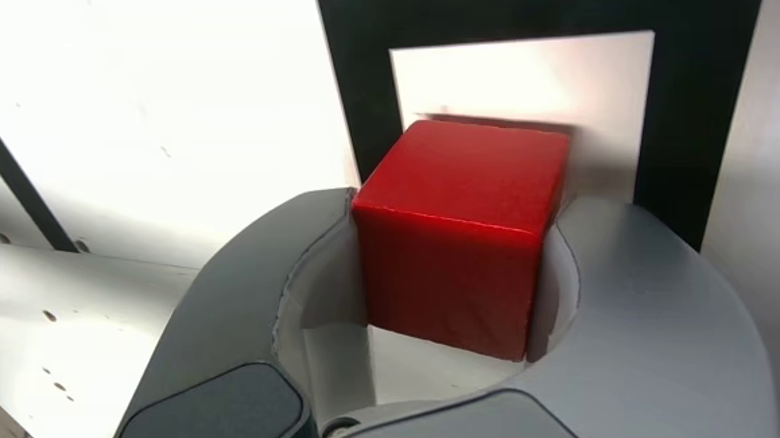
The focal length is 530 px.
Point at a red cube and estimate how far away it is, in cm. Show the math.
Location: (460, 243)
Edges: (352, 200), (543, 245)
Size in pixels = sqrt((543 - 352)**2 + (245 - 200)**2) = 196 px
Real size ~ 3.8 cm
Distance from the camera = focal length * real size / size in pixels = 530 * 3.8 / 196 = 10.3 cm
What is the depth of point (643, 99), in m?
0.123
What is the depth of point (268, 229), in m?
0.104
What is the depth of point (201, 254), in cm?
22.8
